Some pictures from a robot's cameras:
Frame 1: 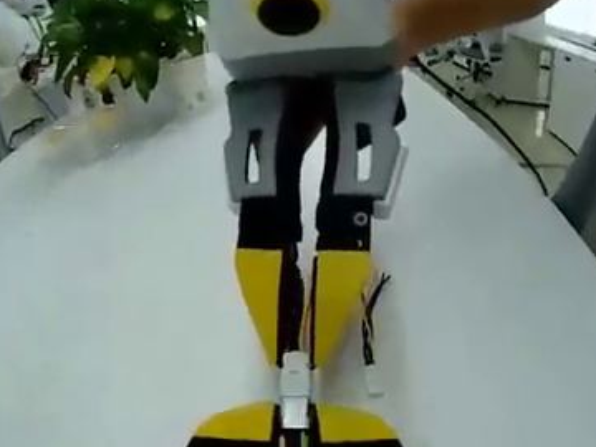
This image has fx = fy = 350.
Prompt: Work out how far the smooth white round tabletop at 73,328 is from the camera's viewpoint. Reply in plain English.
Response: Maybe 22.4 centimetres.

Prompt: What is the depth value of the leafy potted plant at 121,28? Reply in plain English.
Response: I'd estimate 47.9 centimetres.

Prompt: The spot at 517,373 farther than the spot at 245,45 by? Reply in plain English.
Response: That's about 2.7 centimetres.

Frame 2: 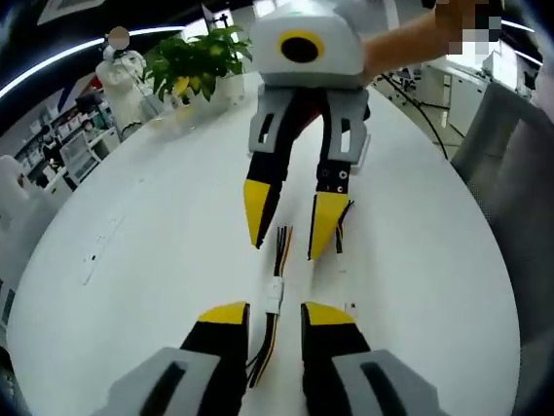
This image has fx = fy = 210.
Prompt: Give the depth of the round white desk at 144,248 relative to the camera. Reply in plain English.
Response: That's 23.7 centimetres.

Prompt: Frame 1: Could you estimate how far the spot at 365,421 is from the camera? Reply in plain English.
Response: Close to 9.1 centimetres.

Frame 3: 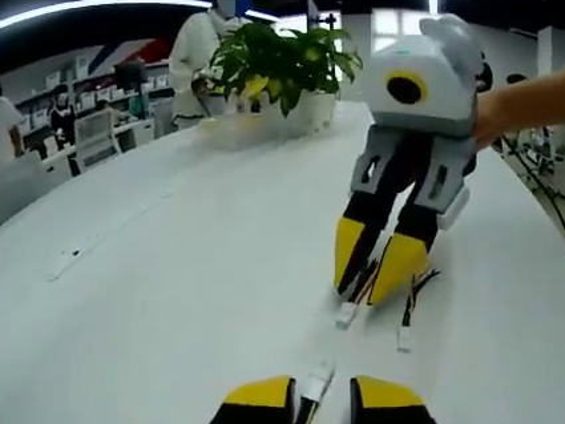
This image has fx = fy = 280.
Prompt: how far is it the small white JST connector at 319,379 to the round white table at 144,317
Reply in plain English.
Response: It comes to 14.4 centimetres.

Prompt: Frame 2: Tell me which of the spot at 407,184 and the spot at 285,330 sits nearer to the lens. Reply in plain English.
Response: That would be the spot at 285,330.

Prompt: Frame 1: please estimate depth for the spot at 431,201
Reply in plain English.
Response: I'd estimate 30.4 centimetres.

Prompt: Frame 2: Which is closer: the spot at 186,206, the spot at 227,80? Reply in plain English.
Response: It's the spot at 186,206.

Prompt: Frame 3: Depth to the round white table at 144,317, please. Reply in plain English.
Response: I'd estimate 19.2 centimetres.

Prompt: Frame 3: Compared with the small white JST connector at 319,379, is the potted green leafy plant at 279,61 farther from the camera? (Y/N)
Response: Y

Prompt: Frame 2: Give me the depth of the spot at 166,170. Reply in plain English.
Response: The camera is 39.1 centimetres from the spot at 166,170.

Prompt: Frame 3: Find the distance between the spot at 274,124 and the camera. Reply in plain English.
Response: Roughly 66.6 centimetres.

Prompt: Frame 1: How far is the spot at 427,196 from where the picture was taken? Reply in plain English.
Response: Around 31.2 centimetres.

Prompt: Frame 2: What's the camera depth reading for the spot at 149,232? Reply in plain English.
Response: Depth: 26.0 centimetres.

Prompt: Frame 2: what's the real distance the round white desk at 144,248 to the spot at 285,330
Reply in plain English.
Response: Looks like 21.6 centimetres.

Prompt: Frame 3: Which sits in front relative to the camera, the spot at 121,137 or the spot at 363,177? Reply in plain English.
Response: The spot at 363,177.

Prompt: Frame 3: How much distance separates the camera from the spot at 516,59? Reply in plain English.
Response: Maybe 317.4 centimetres.

